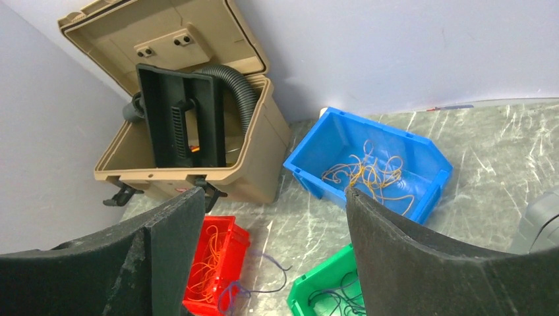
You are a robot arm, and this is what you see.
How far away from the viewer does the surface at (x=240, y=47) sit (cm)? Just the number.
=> 60.2
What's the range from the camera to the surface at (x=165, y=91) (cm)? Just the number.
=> 64.3
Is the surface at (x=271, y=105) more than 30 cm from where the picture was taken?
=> yes
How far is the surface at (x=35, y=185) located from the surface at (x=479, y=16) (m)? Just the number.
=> 0.985
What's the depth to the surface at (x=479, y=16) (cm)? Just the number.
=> 43.0
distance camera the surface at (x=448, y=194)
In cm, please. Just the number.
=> 49.3
